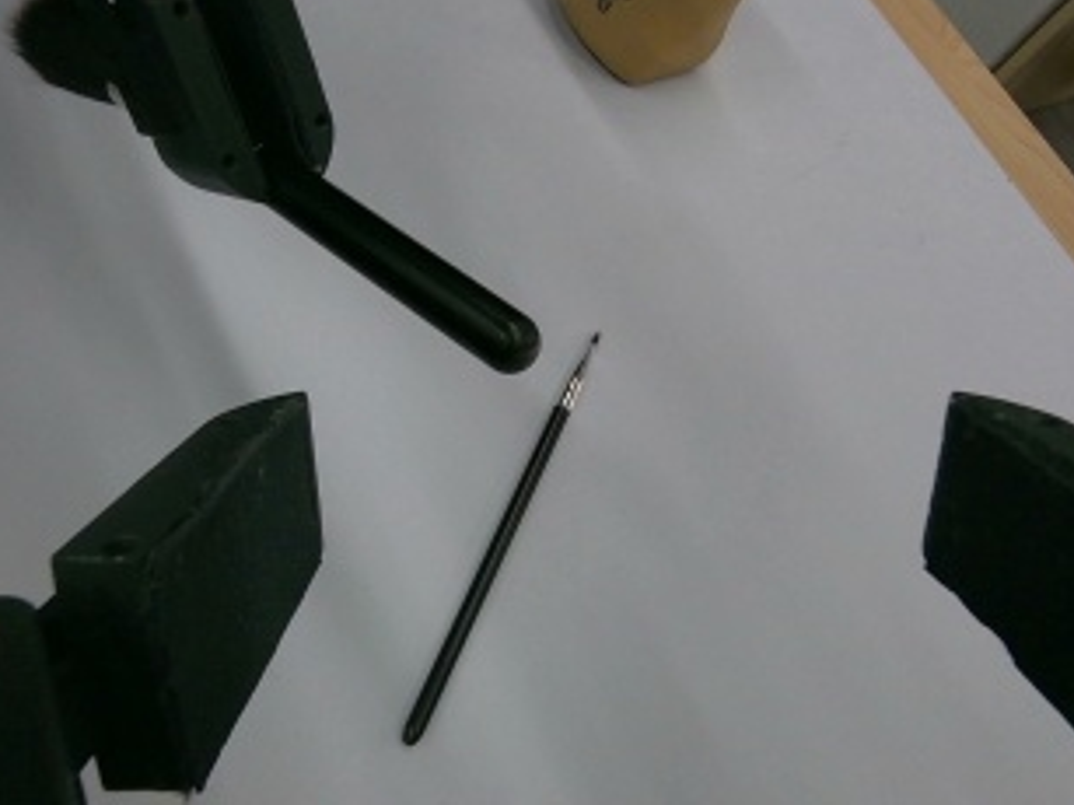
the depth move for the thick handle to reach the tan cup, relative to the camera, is farther
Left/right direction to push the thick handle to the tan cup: right.
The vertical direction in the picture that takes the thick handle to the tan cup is up.
